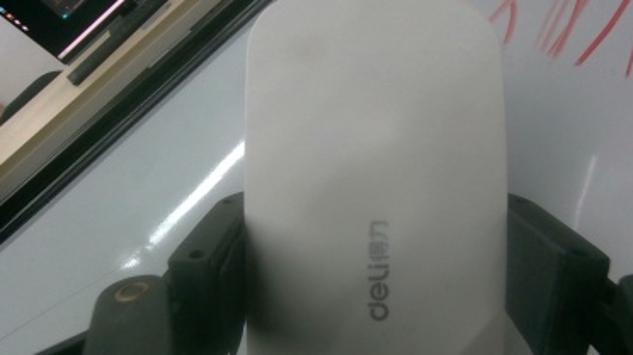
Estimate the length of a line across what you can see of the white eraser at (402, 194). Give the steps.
True span ≈ 6.3 cm
Edge pixels: (245, 194), (506, 194)
Span in the image = 506 − 245 = 261 px
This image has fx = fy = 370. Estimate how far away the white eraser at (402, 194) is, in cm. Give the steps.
Distance from the camera = focal length × true span / span in the image = 370 × 6.3 / 261 = 8.9 cm
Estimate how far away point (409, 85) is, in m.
0.09
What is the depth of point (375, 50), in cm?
9.0
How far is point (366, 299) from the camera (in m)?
0.09
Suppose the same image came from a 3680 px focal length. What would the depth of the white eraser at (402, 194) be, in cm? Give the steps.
Distance from the camera = focal length × true span / span in the image = 3680 × 6.3 / 261 = 88.8 cm
